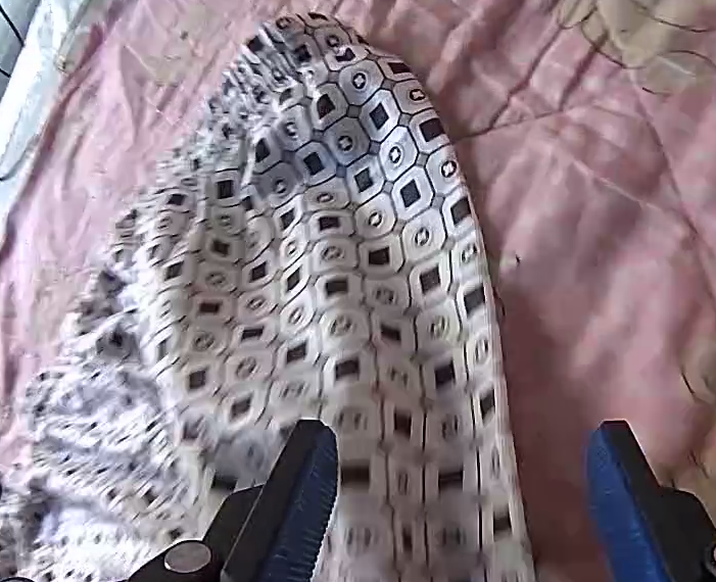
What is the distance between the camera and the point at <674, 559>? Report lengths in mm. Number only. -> 68
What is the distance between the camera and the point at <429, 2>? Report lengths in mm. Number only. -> 202
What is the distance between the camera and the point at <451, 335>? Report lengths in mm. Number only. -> 154
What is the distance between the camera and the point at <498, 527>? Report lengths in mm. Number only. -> 127
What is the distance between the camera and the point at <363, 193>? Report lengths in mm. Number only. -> 190
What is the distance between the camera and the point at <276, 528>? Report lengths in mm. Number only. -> 84
